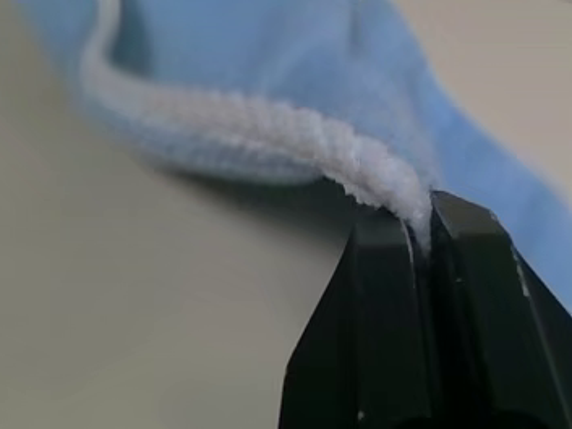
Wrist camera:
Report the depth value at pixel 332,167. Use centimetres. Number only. 9.3
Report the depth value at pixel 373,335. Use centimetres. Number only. 6.3
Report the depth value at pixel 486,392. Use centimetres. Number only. 5.8
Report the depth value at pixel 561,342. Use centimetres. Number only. 6.3
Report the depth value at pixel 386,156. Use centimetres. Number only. 8.9
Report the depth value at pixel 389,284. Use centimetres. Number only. 6.8
